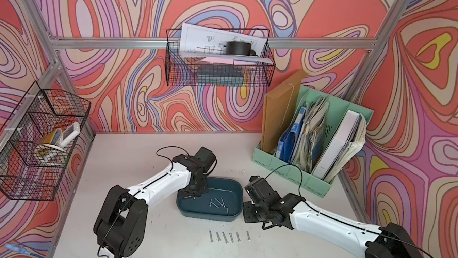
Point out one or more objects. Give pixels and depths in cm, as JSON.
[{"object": "brown cardboard folder", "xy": [278, 104], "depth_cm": 89.0}, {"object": "stack of papers in organizer", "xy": [315, 109], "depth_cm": 95.1}, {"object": "white binder", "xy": [347, 128], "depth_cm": 87.3}, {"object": "green file organizer box", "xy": [312, 138], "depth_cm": 91.2}, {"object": "blue folder", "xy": [287, 145], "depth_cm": 99.6}]
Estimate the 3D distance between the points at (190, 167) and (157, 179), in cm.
11.9
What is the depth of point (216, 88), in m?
1.09
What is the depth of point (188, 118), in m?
1.22
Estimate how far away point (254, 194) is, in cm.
70.1
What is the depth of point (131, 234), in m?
0.49
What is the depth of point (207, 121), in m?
1.23
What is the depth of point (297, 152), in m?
1.01
